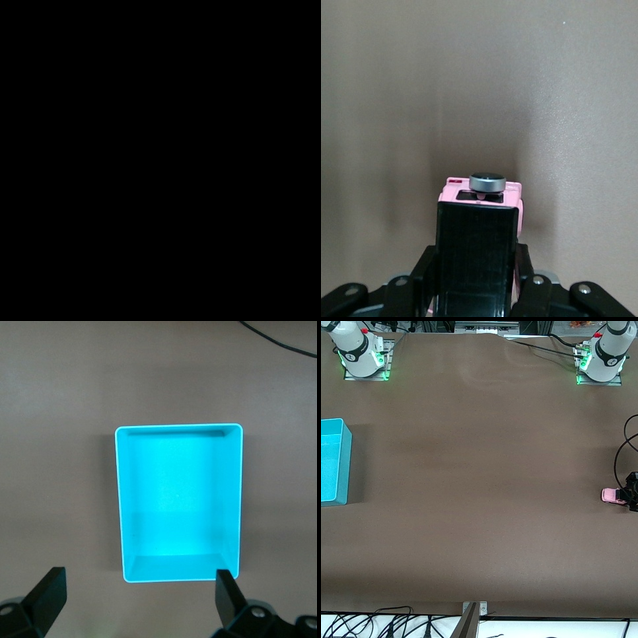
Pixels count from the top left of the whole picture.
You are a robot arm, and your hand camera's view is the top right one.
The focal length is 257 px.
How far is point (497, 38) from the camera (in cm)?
16.5
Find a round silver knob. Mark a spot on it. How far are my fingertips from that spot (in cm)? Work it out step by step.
Where the fingertips would meet: pixel (475, 258), depth ~ 16.4 cm
Round silver knob: pixel (488, 183), depth ~ 13.7 cm
Ahead = object depth - fingertip depth = 13.7 - 16.4 = -2.7 cm
Right of the fingertips ~ 0.8 cm
Down from the fingertips ~ -5.1 cm
Distance = sqrt(ahead**2 + right**2 + down**2) = sqrt((-2.7)**2 + 0.8**2 + (-5.1)**2) = 5.8 cm
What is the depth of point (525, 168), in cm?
17.4
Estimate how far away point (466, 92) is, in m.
0.171
